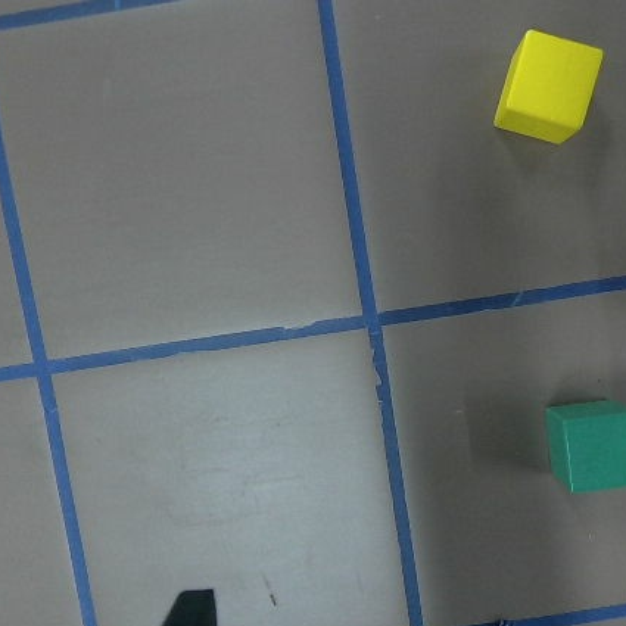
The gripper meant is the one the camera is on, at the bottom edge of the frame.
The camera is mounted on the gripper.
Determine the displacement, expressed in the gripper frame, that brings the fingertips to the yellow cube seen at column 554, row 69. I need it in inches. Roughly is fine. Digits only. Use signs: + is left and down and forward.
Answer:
-4, -8, 11
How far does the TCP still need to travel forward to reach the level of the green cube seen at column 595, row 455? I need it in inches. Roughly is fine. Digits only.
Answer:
11
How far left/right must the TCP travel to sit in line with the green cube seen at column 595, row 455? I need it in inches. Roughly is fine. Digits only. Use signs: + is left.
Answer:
-5
